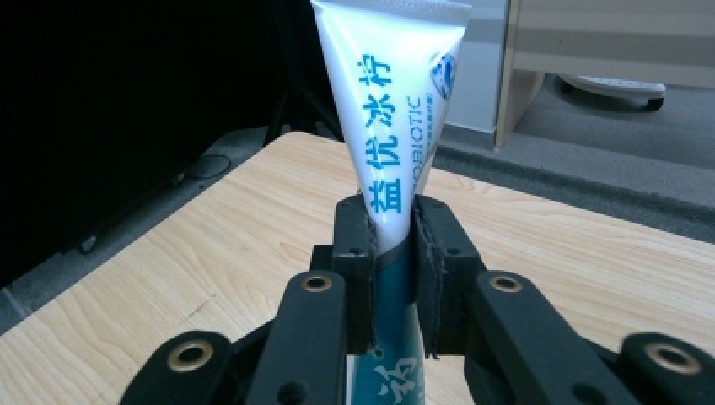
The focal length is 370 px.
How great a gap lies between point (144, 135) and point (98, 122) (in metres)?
0.159

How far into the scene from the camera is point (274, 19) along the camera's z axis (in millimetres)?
1264

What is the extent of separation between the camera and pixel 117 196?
4.536 ft

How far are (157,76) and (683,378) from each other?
1.563m

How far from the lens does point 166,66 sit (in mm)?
1334

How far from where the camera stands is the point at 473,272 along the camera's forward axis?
75mm

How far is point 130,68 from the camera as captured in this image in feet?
4.090

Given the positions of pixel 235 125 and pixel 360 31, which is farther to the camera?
pixel 235 125

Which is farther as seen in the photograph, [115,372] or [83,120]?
[83,120]

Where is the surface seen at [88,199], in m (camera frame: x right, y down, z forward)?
(-0.967, -0.008, 1.312)

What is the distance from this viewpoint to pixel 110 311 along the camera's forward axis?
347 millimetres

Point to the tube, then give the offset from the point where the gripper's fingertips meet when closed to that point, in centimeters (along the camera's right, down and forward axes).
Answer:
(392, 144), offset (0.0, -2.1, -2.3)

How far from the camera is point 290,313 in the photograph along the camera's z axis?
0.062m

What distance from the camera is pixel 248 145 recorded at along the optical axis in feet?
6.110

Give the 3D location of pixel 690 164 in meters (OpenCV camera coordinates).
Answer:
(1.163, -0.131, 1.268)

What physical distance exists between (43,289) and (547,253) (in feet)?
5.451

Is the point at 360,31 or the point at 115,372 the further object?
the point at 115,372

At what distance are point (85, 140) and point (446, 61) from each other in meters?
1.487
